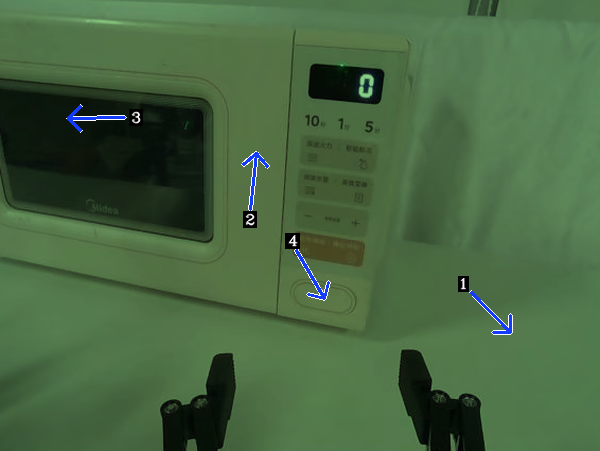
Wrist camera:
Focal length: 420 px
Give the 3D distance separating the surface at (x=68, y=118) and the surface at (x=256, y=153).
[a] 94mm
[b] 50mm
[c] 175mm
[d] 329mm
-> c
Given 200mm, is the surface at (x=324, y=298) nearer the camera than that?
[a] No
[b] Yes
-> a
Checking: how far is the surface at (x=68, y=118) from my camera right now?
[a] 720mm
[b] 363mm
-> b
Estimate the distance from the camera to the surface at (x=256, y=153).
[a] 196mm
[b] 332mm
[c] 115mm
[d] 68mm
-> b
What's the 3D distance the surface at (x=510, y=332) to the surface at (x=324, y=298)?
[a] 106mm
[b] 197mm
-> b
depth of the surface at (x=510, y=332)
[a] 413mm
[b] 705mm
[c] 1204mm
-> a
